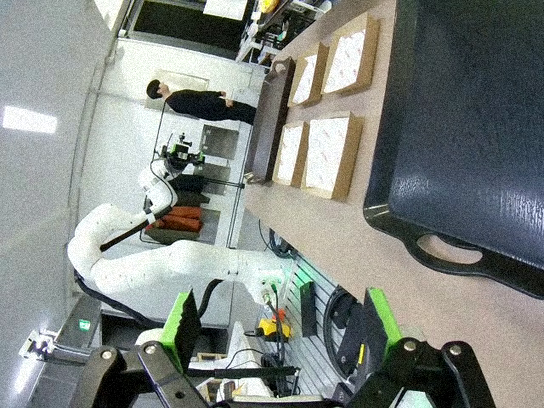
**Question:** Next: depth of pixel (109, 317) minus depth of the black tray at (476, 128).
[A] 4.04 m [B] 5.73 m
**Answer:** A

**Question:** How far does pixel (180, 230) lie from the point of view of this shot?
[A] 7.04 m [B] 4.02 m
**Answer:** B

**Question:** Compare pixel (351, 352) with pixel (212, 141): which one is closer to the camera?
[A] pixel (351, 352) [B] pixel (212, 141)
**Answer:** A

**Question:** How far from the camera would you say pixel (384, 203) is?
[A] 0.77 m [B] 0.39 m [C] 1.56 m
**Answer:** B

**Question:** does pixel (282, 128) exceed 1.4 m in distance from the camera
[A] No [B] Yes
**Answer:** A

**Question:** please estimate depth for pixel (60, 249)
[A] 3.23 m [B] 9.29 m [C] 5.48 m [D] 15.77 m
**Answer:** A

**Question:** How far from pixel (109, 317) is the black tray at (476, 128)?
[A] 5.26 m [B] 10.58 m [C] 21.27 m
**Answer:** A

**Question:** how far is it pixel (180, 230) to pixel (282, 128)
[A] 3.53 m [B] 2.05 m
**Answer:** A

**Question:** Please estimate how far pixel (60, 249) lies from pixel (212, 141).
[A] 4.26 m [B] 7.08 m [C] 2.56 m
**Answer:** C

